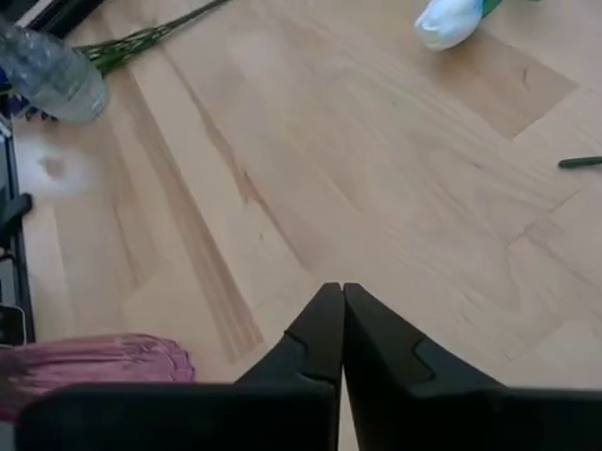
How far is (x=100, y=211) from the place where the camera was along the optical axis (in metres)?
0.374

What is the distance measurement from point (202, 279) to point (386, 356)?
9.41 inches

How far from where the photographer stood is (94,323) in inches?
12.60

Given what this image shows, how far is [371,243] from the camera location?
24.3 centimetres

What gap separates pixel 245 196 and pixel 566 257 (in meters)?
0.206

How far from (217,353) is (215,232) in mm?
88

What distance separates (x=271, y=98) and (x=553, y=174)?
213 mm

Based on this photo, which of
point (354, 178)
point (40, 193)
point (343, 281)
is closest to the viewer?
point (343, 281)

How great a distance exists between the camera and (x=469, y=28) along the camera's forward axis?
0.812ft

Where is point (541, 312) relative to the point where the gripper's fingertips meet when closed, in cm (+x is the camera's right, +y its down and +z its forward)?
(10.2, 2.3, 8.1)

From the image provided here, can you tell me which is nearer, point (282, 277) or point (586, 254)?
point (586, 254)

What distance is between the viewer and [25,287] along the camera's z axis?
14.87 inches

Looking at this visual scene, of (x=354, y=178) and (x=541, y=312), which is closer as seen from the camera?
(x=541, y=312)

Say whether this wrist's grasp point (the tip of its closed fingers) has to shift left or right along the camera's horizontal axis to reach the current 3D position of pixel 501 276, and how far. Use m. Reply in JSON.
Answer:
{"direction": "right", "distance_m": 0.090}

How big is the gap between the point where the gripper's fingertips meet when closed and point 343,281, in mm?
134

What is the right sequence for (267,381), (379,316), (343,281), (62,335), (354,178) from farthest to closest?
1. (62,335)
2. (354,178)
3. (343,281)
4. (379,316)
5. (267,381)

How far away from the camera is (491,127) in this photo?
0.239 meters

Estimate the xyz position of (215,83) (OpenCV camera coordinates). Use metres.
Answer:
(-0.080, -0.132, 0.376)

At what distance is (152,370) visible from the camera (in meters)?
0.239

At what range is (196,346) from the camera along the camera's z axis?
0.884 ft

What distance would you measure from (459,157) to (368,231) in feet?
0.229

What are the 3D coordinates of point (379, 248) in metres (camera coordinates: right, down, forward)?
(0.046, 0.014, 0.240)

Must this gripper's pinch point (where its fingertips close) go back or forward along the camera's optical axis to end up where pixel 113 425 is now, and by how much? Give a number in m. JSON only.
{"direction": "back", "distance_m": 0.074}

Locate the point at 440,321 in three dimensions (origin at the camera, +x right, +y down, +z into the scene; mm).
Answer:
(72, 50, 209)

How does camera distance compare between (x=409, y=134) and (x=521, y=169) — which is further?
(x=409, y=134)

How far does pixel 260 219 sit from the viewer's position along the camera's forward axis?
28.8 centimetres

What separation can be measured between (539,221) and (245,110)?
0.777 feet
